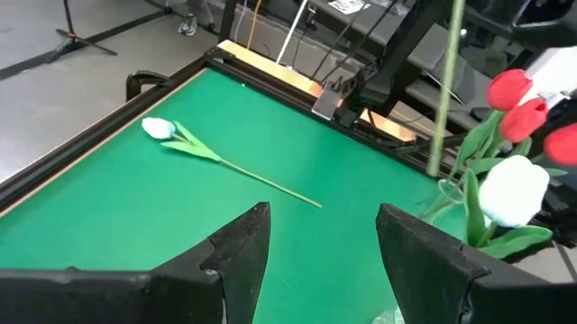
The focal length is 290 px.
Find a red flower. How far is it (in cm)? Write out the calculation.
Location: (509, 86)
Edge pixels: (495, 78), (520, 100)
Size in the image = √((520 - 495)² + (100 - 78)²) = 33 px
True size ≈ 3.4 cm
Depth = focal length · true size / size in the image = 290 · 3.4 / 33 = 29.9 cm
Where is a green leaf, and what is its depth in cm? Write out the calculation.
Location: (527, 235)
Edge pixels: (511, 231), (520, 251)
Size in the image = √((520 - 511)² + (251 - 231)²) = 22 px
True size ≈ 1.4 cm
Depth = focal length · true size / size in the image = 290 · 1.4 / 22 = 18.5 cm
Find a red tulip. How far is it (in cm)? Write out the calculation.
Location: (560, 143)
Edge pixels: (560, 129), (560, 163)
Size in the image = 163 - 129 = 34 px
True size ≈ 3.5 cm
Depth = focal length · true size / size in the image = 290 · 3.5 / 34 = 29.9 cm
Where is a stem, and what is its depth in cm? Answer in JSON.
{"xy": [231, 165], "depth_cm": 51.7}
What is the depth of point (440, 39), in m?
1.108
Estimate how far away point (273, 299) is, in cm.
38.7
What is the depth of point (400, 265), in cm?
8.6
